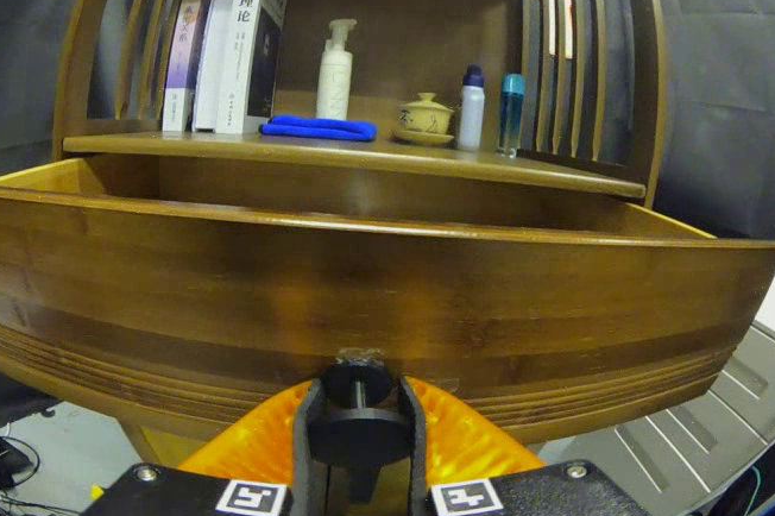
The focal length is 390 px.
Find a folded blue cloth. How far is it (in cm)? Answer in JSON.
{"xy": [316, 127], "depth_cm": 47.1}
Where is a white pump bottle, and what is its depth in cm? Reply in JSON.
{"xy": [335, 73], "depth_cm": 49.2}
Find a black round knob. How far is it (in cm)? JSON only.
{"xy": [358, 426], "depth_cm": 10.8}
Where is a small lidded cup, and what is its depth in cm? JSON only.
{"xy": [424, 118], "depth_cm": 50.2}
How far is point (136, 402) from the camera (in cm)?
14.7
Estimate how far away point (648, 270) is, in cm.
13.5
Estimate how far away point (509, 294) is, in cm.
13.6
